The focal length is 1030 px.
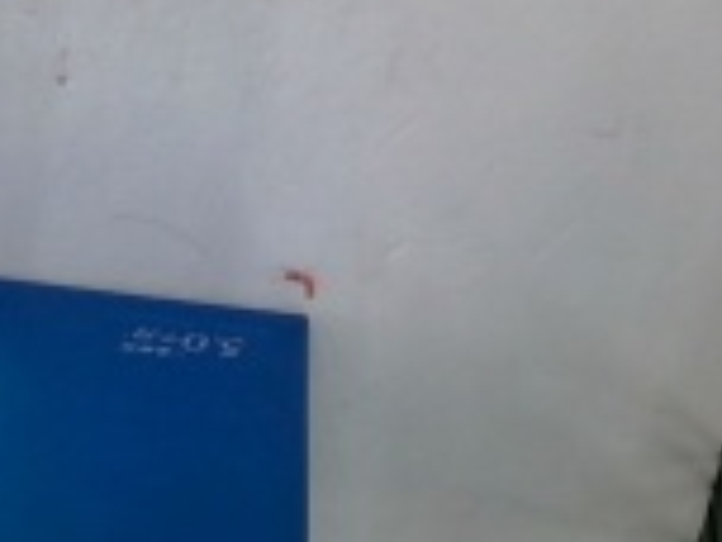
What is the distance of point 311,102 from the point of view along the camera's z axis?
0.295 m

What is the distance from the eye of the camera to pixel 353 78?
29.3 cm

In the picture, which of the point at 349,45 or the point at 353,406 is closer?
the point at 349,45

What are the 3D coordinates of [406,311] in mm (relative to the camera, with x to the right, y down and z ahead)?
(14, 12, 320)

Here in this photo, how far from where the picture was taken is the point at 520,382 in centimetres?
33.1

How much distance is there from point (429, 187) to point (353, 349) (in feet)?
0.186

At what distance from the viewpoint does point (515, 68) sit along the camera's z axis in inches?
11.61

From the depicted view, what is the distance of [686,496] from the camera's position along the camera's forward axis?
1.148 ft

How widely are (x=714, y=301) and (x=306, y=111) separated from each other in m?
0.140

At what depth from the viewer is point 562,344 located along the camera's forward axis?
327 millimetres

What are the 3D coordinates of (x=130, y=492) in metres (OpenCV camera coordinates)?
(-0.049, 0.047, 0.220)

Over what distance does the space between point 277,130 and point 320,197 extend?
2.4 cm

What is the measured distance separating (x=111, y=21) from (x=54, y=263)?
0.248 feet

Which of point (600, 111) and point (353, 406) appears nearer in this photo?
point (600, 111)

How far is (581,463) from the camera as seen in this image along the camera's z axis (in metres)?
0.343

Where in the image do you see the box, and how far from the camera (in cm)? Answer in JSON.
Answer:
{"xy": [102, 487], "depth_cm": 22.1}

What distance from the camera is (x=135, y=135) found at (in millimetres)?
295

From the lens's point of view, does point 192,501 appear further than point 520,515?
No
